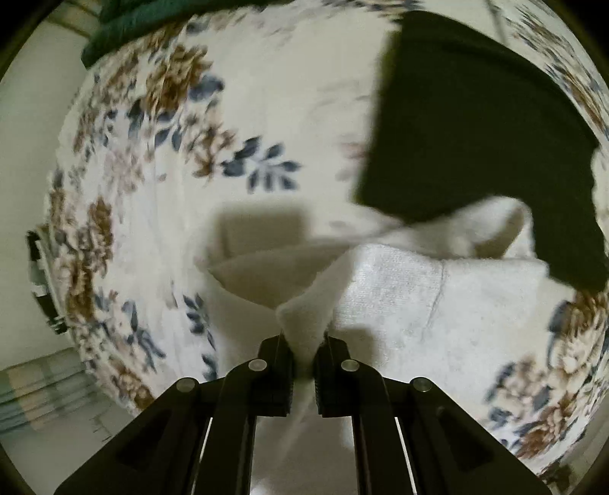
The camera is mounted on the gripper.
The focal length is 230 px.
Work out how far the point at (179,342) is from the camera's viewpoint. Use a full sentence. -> The range from the camera to the point at (179,342) is 27.7 centimeters.
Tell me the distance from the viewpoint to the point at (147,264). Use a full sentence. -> The depth at the point at (147,264) is 29.2 centimeters.
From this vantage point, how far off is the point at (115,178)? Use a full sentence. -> Measured from the camera, the point at (115,178) is 31.0 centimeters away.
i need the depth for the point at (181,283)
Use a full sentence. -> The point at (181,283) is at a depth of 27.2 centimeters.
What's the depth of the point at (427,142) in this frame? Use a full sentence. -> From the viewpoint of this photo, the point at (427,142) is 17.8 centimeters away.
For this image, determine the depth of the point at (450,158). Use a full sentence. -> The depth at the point at (450,158) is 17.3 centimeters.
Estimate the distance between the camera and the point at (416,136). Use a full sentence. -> The range from the camera to the point at (416,136) is 18.2 centimeters.
